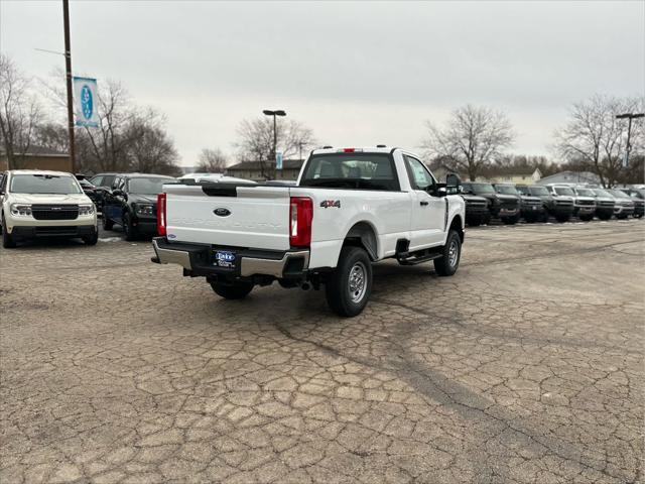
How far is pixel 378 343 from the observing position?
187 inches

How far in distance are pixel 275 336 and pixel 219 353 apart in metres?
0.69

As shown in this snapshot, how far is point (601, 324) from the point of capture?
5574 millimetres

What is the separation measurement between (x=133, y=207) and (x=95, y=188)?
4886 mm

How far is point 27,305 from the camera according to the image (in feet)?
20.0

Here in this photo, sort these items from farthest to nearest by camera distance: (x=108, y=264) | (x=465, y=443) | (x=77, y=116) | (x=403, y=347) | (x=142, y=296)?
(x=77, y=116), (x=108, y=264), (x=142, y=296), (x=403, y=347), (x=465, y=443)

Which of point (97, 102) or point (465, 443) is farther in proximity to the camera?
point (97, 102)

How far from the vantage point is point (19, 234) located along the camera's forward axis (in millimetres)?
10297

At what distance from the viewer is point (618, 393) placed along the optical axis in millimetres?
3730

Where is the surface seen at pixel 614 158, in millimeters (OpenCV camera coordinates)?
(26587, -7576, 44188)

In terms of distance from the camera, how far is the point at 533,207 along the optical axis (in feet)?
72.4

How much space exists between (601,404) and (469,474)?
150cm

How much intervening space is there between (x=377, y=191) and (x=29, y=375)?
13.7ft

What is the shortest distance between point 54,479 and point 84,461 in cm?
18

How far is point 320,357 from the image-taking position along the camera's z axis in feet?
14.3

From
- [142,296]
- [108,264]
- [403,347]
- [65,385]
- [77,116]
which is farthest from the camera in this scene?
[77,116]

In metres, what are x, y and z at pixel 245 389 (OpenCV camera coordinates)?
(-0.59, 1.12, 3.69)

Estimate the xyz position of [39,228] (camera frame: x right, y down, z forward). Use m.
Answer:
(-6.03, -0.29, 10.34)

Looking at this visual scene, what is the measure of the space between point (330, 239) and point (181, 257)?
158 centimetres

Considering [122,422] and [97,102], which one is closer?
[122,422]

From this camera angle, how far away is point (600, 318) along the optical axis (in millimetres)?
5836

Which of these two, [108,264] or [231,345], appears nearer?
[231,345]

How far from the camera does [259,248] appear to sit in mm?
4852
